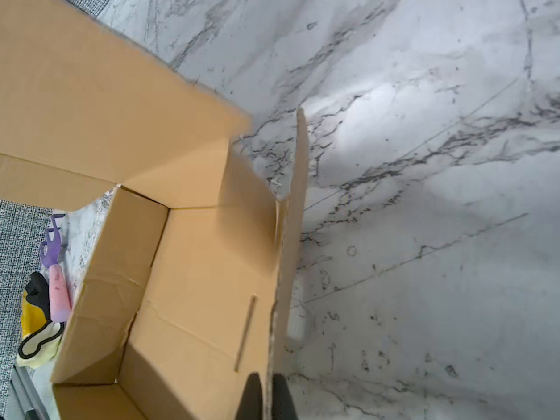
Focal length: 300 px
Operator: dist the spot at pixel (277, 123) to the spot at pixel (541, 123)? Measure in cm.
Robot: approximately 14.8 centimeters
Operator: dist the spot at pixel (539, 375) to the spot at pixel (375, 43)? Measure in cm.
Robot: approximately 16.8 centimeters
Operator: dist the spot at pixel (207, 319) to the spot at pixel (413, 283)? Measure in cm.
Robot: approximately 12.6 centimeters
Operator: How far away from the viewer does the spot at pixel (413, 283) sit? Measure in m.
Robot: approximately 0.142 meters
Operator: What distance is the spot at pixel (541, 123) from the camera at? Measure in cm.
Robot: approximately 12.4 centimeters
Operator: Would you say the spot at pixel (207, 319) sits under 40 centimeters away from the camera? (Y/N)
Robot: Y
